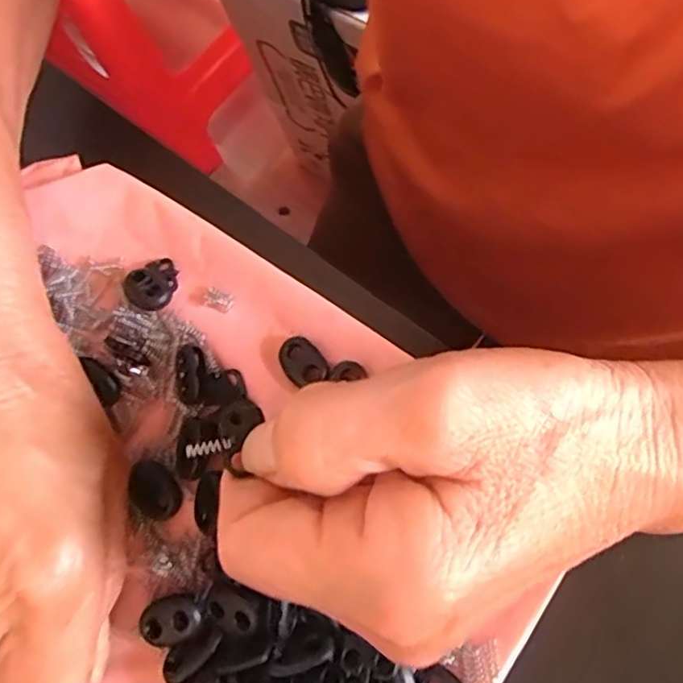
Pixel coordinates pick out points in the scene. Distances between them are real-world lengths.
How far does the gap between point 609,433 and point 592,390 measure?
1.0 centimetres

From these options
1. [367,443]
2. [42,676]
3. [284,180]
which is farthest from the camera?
[284,180]

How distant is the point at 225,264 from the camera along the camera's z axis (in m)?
0.246

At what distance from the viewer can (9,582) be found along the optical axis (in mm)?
159

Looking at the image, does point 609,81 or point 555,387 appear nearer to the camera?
point 555,387

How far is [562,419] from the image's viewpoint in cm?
13.4

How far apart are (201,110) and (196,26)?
1.440 feet

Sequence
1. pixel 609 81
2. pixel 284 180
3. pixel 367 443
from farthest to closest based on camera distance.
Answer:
pixel 284 180 → pixel 609 81 → pixel 367 443

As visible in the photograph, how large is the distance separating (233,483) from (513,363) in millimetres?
76

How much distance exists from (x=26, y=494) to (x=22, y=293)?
58mm

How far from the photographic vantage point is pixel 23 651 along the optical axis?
6.60 inches

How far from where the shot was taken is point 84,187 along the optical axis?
25.7 centimetres

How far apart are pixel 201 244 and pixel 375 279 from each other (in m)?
0.195

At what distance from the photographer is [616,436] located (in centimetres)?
13.8

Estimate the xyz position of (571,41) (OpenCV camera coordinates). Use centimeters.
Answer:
(7.5, -9.7, 18.8)

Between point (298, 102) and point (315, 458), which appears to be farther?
point (298, 102)

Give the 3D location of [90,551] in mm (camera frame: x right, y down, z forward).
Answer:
(-65, 54, 169)

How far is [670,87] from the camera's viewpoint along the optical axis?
0.178m

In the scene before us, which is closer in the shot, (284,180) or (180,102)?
(180,102)

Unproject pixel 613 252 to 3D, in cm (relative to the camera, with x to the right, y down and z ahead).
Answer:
(11.6, -3.8, 25.3)

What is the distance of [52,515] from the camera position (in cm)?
16.7

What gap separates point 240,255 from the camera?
0.245 meters

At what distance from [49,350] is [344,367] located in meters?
0.095
